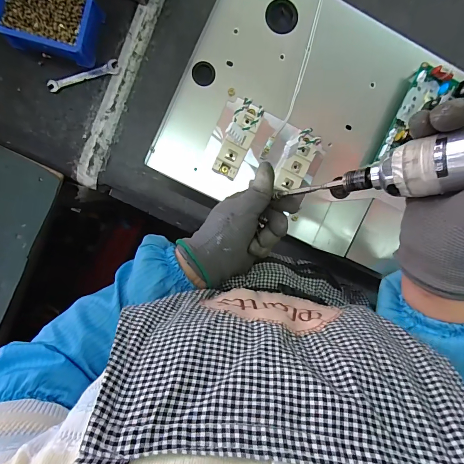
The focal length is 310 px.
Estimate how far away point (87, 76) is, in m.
0.503
